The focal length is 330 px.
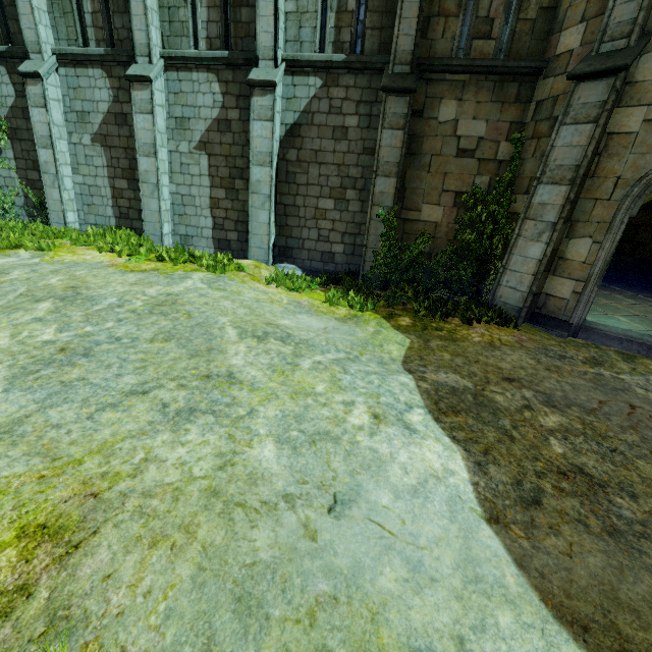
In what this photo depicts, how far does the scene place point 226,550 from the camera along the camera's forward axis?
2248 millimetres

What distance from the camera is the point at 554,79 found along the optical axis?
25.3 feet

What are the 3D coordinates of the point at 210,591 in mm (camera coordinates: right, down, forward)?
(-719, 1650, 2027)

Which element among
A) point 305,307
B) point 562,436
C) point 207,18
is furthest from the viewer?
point 207,18

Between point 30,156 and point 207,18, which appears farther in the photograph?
point 30,156

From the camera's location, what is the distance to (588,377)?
587 cm

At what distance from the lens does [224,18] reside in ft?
29.6

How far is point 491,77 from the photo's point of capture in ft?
27.1

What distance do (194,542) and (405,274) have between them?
8679 mm

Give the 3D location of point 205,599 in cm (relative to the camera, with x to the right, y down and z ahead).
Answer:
(-74, 167, 199)

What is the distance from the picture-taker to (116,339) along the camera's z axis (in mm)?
4727

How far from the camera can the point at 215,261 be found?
29.0ft

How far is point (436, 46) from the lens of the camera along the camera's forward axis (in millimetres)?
8297

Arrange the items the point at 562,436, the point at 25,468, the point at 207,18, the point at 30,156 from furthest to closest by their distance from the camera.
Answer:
the point at 30,156, the point at 207,18, the point at 562,436, the point at 25,468

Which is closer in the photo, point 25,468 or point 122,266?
point 25,468

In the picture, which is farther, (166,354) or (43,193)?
(43,193)

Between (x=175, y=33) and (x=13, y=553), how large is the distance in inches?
489

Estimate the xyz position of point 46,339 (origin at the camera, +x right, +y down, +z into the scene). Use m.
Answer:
(-3.92, 0.19, 4.57)

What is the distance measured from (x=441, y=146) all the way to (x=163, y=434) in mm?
9546

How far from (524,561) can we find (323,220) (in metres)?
9.19

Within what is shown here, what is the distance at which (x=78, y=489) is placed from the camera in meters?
2.53

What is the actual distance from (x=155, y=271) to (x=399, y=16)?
8.55 m

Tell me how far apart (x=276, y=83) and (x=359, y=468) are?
9630 millimetres
